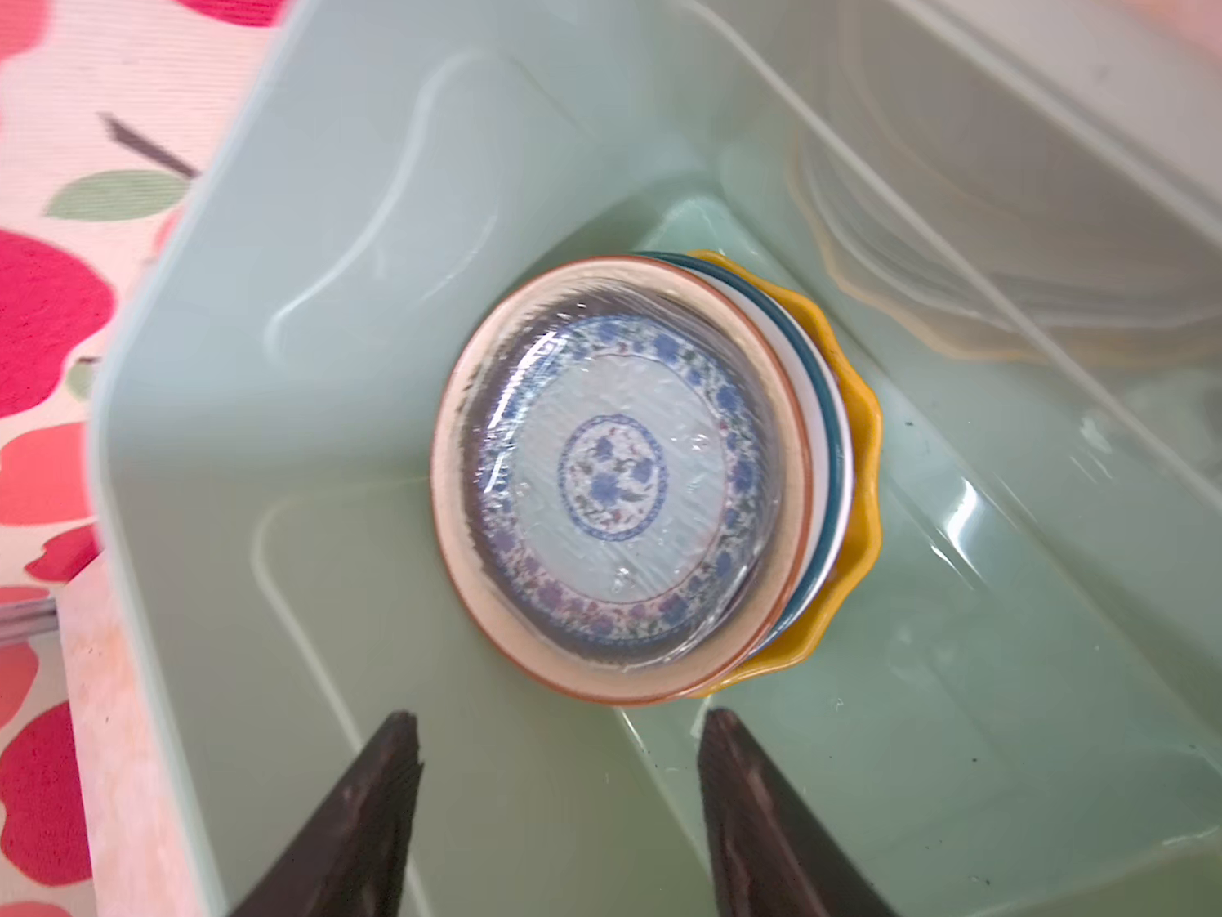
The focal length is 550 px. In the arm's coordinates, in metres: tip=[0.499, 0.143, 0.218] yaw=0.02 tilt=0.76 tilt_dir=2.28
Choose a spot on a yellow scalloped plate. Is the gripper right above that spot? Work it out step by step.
Yellow scalloped plate: at (791, 649)
Where the gripper would land: (739, 595)
Gap right in the image ≈ 0.014 m
Gap up in the image ≈ -0.024 m
Image right, in the arm's axes = (cos(yaw), sin(yaw)) = (cos(0.02), sin(0.02)) = (1.000, 0.020)
Image up, in the arm's axes = (-sin(yaw), cos(yaw)) = (-0.020, 1.000)
Move = gap right · image right + gap up · image up = 0.014 · (1.000, 0.020) + (-0.024) · (-0.020, 1.000) = (0.014, -0.024) m
Target = tip + move = (0.499, 0.143) + (0.014, -0.024) = (0.513, 0.119) m
Length of the move = √(0.014² + (-0.024)²) = 0.028 m
Lined up (within 0.02 m)? 0.028 ≥ 0.02, so no
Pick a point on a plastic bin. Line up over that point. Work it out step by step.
Plastic bin: at (1048, 731)
Where the gripper would land: (739, 595)
Gap right in the image ≈ 0.100 m
Gap up in the image ≈ -0.048 m
Image right, in the arm's axes = (cos(yaw), sin(yaw)) = (cos(0.02), sin(0.02)) = (1.000, 0.020)
Image up, in the arm's axes = (-sin(yaw), cos(yaw)) = (-0.020, 1.000)
Move = gap right · image right + gap up · image up = 0.100 · (1.000, 0.020) + (-0.048) · (-0.020, 1.000) = (0.101, -0.046) m
Target = tip + move = (0.499, 0.143) + (0.101, -0.046) = (0.600, 0.097) m
Length of the move = √(0.101² + (-0.046)²) = 0.111 m
Lined up to begin with (within 0.02 m)? 0.111 ≥ 0.02, so no
